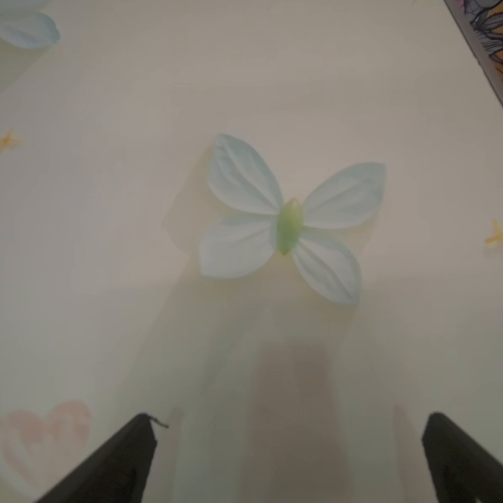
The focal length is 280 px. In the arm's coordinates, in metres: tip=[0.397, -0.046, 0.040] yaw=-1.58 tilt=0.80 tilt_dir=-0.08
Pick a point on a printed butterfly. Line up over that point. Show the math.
Printed butterfly: pixel (242, 239)
Spot straight below the gripper: (286, 407)
Gap right in the picture ~ -0.025 m
Gap up in the picture ~ 0.076 m
Picture right, in the arm's axes = (cos(yaw), sin(yaw)) = (cos(-1.58), sin(-1.58)) = (-0.009, -1.000)
Picture up, in the arm's axes = (-sin(yaw), cos(yaw)) = (1.000, -0.009)
Move = gap right * picture right + gap up * picture up = -0.025 * (-0.009, -1.000) + 0.076 * (1.000, -0.009) = (0.076, 0.024) m
Goal = tip + move = (0.397, -0.046) + (0.076, 0.024) = (0.473, -0.022) m
Length of the move = sqrt(0.076**2 + 0.024**2) = 0.080 m
Lined up before moving (within 0.02 m)? 0.080 >= 0.02, so no
